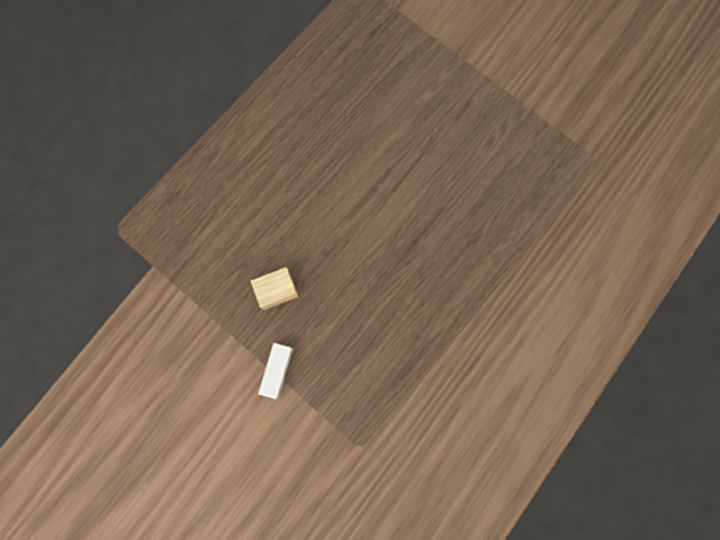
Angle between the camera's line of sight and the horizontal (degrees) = 79
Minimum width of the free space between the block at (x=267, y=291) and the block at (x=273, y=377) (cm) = 5
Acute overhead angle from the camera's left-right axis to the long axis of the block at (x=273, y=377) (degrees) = 75
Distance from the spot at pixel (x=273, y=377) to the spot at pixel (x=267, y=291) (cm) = 10
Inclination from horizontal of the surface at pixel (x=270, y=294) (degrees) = 0
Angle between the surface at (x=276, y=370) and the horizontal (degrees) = 1
